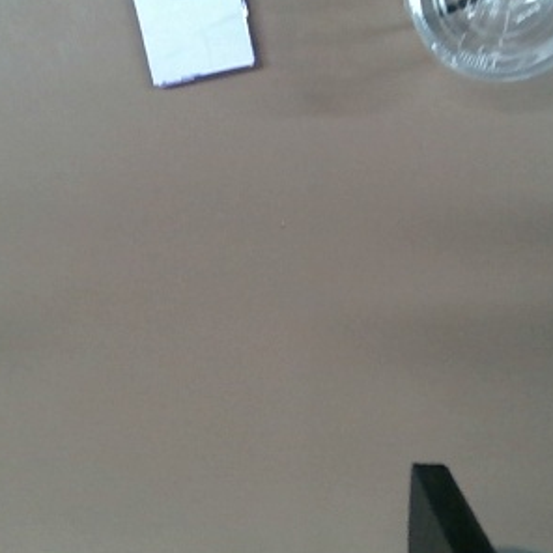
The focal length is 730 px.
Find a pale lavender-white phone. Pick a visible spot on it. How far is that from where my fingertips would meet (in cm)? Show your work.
Where the fingertips would meet: at (205, 481), depth ≈ 16.4 cm
Pale lavender-white phone: at (191, 14), depth ≈ 50.7 cm
Forward = object depth - fingertip depth = 50.7 - 16.4 = 34.3 cm
Right of the fingertips ≈ -3.2 cm
Down from the fingertips ≈ -20.3 cm
Distance = √(forward² + right² + down²) = √(34.3² + (-3.2)² + (-20.3)²) = 40.0 cm
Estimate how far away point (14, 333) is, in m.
0.574
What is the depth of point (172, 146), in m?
0.536
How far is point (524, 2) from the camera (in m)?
0.374
